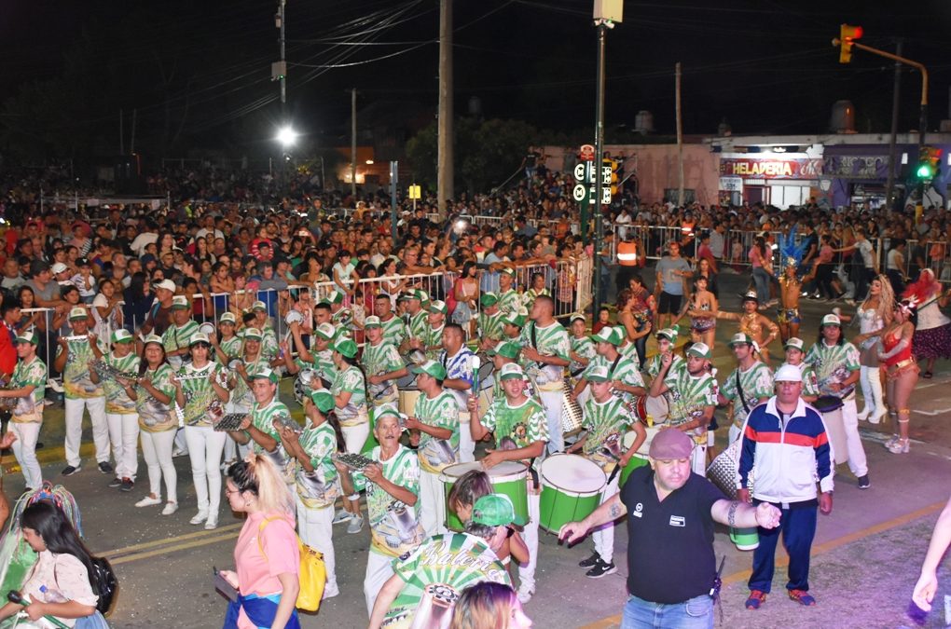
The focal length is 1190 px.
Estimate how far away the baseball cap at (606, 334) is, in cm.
1050.0
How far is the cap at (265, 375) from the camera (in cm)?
913.0
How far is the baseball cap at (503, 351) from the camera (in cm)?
990.0
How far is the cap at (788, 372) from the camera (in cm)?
872.0
